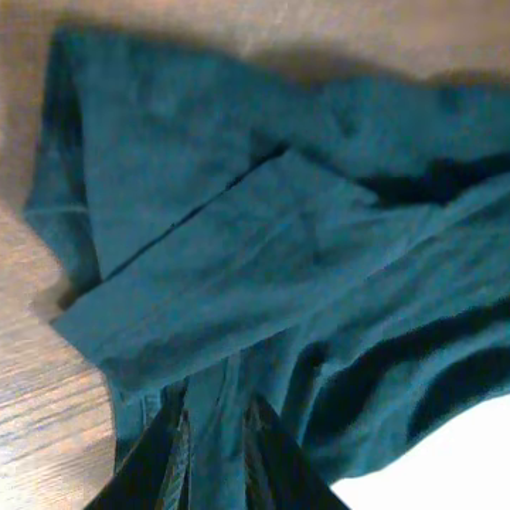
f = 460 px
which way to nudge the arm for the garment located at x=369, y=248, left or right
right
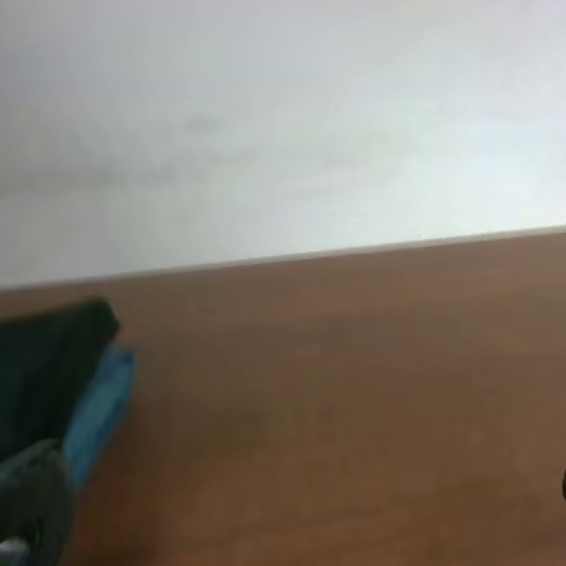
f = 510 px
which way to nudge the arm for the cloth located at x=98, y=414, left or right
left
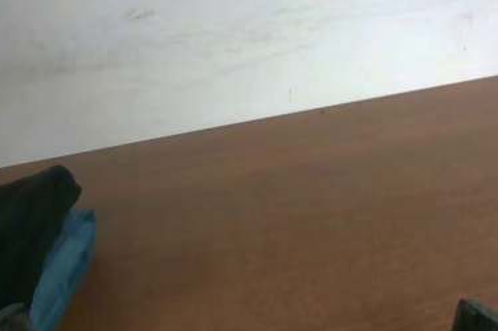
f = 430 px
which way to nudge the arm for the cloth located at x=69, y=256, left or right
left
